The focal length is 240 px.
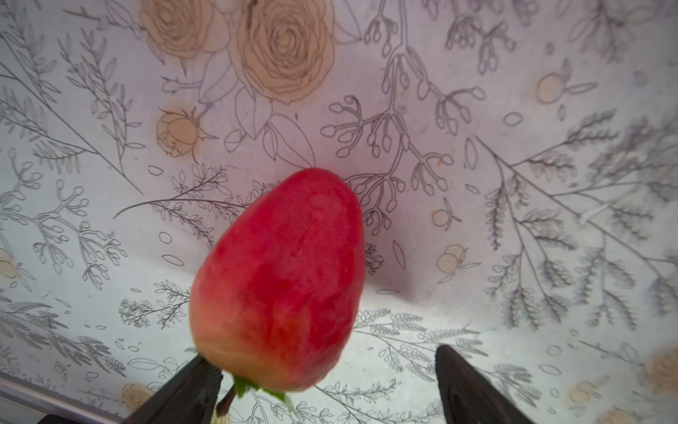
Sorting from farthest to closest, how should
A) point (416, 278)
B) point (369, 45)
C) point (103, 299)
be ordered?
1. point (103, 299)
2. point (416, 278)
3. point (369, 45)

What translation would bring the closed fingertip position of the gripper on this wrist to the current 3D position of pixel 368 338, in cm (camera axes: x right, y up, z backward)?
(2.1, -0.6, -2.9)

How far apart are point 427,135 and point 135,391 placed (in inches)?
8.70

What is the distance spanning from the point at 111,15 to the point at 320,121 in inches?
3.40

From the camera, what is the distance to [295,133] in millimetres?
96

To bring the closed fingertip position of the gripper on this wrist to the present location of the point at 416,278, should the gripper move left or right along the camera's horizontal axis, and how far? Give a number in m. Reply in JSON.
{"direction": "right", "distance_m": 0.041}

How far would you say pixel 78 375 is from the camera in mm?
154

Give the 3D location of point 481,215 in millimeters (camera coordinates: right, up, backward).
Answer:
(63, 2, -98)

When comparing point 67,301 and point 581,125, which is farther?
point 67,301

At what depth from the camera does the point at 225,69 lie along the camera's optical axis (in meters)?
0.091

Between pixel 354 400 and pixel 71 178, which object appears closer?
pixel 71 178

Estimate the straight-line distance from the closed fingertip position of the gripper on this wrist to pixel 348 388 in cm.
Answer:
5.7

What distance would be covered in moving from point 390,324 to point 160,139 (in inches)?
5.22

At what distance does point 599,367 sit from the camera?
0.114m

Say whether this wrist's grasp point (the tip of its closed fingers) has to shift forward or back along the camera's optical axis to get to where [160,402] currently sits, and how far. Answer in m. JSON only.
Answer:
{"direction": "back", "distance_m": 0.029}

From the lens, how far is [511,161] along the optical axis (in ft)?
0.299

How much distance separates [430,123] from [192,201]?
0.350 feet

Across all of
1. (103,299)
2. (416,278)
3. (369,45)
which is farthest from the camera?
(103,299)

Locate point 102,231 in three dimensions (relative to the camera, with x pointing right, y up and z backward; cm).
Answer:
(-11.4, -0.5, -11.8)

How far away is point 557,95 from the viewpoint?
8.3 centimetres

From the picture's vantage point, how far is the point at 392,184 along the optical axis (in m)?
0.098

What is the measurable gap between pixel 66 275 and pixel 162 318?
0.184 ft

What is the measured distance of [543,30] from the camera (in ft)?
0.257

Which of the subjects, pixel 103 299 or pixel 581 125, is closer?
pixel 581 125

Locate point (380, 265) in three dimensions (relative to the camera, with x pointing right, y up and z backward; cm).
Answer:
(2.3, -2.0, -11.0)

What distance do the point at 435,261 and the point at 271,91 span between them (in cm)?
9.7

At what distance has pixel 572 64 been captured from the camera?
80mm
